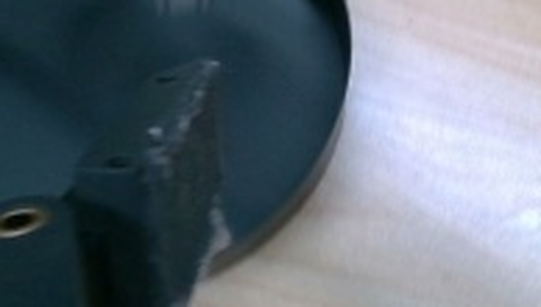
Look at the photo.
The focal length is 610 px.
In terms of depth, which comes first from the camera: point <138, 188> or point <497, 294>?
Answer: point <138, 188>
Please verify whether the lens is less than 17in from point <439, 57>.
Answer: yes
Can you tell how far point <302, 99> is from the camera?
Answer: 8.5in
is point <140, 12> closer than 6in to the camera
Answer: no
If I'm looking through this camera, how far away is point <442, 272>?
Answer: 7.7in
